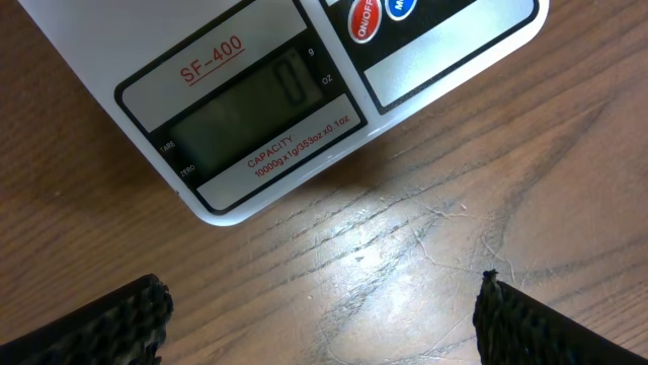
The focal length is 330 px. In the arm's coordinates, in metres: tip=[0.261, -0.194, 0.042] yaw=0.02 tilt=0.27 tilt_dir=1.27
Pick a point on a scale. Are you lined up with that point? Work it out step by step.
Scale: pixel (248, 87)
Going straight down, the gripper lands at: (313, 234)
Offset right in the picture ≈ -0.024 m
Offset up in the picture ≈ 0.061 m
Picture right, in the arm's axes = (cos(yaw), sin(yaw)) = (cos(0.02), sin(0.02)) = (1.000, 0.020)
Picture up, in the arm's axes = (-sin(yaw), cos(yaw)) = (-0.020, 1.000)
Move = offset right × picture right + offset up × picture up = -0.024 × (1.000, 0.020) + 0.061 × (-0.020, 1.000) = (-0.025, 0.061) m
Goal = tip + move = (0.261, -0.194) + (-0.025, 0.061) = (0.236, -0.133) m
Distance to move = √((-0.025)² + 0.061²) = 0.066 m
Lined up (within 0.02 m)? 0.066 ≥ 0.02, so no
